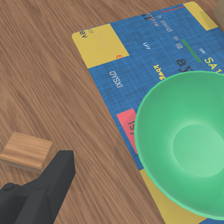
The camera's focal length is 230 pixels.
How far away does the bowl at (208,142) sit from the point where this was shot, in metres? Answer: The camera is 0.320 m from the bowl at (208,142).
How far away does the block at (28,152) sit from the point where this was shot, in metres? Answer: The camera is 0.297 m from the block at (28,152).
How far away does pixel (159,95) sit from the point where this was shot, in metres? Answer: The camera is 0.319 m from pixel (159,95).
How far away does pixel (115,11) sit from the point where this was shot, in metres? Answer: The camera is 0.473 m from pixel (115,11).
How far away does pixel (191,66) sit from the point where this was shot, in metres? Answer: The camera is 0.397 m from pixel (191,66).
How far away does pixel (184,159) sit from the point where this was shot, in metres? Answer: The camera is 0.309 m from pixel (184,159).
